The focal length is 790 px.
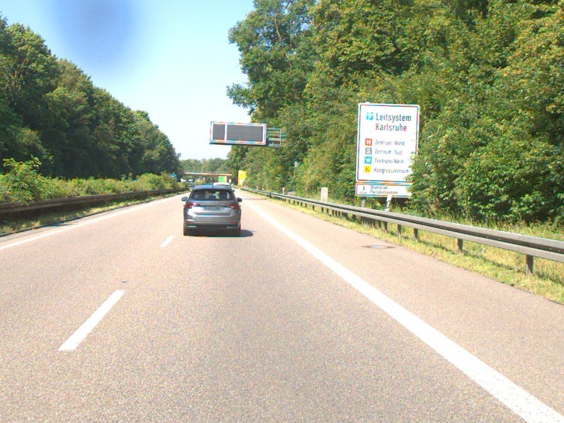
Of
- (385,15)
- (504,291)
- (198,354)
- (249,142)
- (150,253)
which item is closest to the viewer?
(198,354)

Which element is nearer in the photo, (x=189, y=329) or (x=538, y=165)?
(x=189, y=329)

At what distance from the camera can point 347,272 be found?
45.6ft

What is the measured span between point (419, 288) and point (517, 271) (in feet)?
9.65

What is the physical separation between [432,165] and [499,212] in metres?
4.20

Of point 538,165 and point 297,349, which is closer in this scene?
point 297,349

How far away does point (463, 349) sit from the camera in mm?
7543

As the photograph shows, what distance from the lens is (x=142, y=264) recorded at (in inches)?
576

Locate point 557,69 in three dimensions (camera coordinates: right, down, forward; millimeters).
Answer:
(5616, -2777, 16324)

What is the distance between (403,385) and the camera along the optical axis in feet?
20.0

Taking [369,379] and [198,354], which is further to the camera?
[198,354]

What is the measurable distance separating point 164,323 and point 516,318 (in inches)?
161

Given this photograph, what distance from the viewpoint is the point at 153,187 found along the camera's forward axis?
257 ft

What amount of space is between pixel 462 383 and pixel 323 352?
1.41 meters

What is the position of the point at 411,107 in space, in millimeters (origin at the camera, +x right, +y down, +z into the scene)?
(5177, -3950, 31643)

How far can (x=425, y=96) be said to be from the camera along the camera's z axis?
3194cm

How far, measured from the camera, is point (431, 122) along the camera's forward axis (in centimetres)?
2812

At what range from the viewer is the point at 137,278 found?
12.3 metres

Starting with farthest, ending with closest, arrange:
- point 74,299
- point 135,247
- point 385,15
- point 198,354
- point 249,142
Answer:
1. point 249,142
2. point 385,15
3. point 135,247
4. point 74,299
5. point 198,354

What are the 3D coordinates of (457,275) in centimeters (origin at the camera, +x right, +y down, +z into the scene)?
(300, 104, 1376)

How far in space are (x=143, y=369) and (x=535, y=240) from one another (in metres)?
8.74

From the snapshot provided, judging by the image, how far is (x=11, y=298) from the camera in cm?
1007

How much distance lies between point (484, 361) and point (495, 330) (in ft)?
5.43
